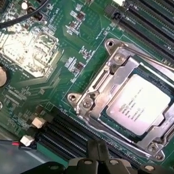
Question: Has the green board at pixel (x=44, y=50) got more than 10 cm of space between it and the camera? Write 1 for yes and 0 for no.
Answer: 1

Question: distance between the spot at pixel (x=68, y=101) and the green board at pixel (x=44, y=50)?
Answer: About 4.9 cm

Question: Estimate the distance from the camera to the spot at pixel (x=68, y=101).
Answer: About 18.2 cm

